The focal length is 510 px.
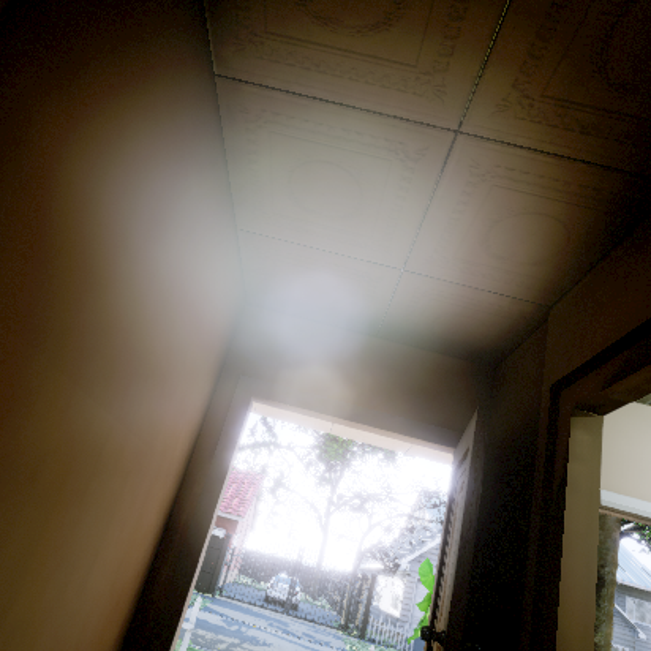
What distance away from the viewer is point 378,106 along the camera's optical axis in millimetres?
2048

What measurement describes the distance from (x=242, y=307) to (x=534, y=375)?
6.60 ft

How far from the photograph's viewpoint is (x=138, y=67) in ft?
4.98

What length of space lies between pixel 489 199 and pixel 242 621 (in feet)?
61.7

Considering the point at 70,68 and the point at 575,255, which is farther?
the point at 575,255

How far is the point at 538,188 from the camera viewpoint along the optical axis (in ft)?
7.25

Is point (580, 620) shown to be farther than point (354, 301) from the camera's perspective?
No

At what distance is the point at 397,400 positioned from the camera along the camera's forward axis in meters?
3.55

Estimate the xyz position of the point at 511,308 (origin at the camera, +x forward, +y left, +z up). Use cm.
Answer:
(303, -109, 9)

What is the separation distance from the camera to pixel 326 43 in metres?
1.88

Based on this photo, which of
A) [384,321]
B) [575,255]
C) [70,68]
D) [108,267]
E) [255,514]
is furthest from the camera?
[255,514]

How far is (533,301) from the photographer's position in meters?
2.91

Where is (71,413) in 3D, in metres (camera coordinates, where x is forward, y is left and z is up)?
(1.57, 0.81, -0.28)

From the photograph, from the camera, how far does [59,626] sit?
1824 mm

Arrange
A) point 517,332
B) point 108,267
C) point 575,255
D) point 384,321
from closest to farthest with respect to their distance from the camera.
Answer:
point 108,267 < point 575,255 < point 517,332 < point 384,321

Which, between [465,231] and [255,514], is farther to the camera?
[255,514]

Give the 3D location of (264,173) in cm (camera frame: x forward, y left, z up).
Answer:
(253, 30, 74)

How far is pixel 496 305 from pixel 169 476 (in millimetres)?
2161

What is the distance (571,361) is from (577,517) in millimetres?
731

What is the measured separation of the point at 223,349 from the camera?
11.2 feet

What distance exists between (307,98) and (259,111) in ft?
0.77

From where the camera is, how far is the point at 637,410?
3649 millimetres

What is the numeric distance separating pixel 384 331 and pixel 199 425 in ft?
4.76
